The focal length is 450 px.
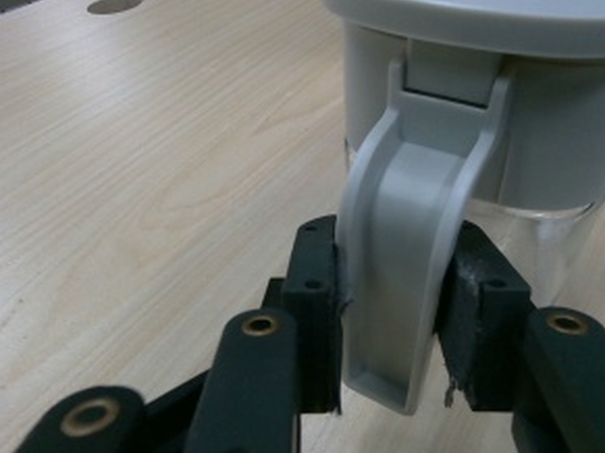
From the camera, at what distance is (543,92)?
2.61 inches

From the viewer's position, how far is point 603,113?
0.222ft

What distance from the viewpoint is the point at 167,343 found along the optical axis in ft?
0.544

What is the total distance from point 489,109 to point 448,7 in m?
0.017

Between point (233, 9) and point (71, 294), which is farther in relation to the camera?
point (233, 9)

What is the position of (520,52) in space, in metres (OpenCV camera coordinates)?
(0.030, -0.024, 0.058)

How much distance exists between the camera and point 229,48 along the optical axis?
345 mm

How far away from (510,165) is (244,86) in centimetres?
24.8

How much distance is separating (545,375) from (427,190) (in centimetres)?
3.2

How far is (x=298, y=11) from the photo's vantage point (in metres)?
0.392

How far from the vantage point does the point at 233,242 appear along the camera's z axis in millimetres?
198

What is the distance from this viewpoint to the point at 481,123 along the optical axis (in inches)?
2.72

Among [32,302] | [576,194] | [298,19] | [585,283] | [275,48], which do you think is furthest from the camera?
[298,19]

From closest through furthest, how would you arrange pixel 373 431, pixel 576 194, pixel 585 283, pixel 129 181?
pixel 576 194 → pixel 373 431 → pixel 585 283 → pixel 129 181

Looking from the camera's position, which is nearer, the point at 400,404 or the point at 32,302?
the point at 400,404

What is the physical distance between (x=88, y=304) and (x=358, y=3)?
0.160 metres

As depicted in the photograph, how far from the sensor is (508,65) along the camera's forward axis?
0.065 m

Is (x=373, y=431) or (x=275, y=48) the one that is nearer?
(x=373, y=431)

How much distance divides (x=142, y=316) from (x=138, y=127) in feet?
0.454

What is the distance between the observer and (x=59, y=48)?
36.8 cm

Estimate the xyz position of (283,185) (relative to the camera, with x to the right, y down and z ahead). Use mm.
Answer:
(-8, -20, 221)

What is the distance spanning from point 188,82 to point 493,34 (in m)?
0.281

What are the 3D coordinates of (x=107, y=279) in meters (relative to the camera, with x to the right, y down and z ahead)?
(-0.078, 0.021, 0.190)
